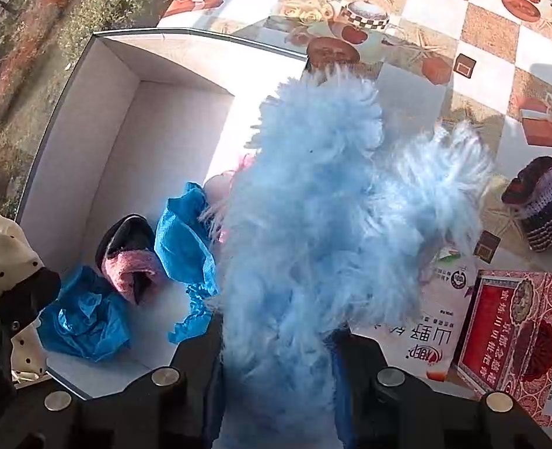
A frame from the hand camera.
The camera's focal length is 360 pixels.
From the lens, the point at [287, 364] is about nine centimetres away.
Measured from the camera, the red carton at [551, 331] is thirteen centimetres away.
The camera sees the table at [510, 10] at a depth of twenty-nine centimetres.
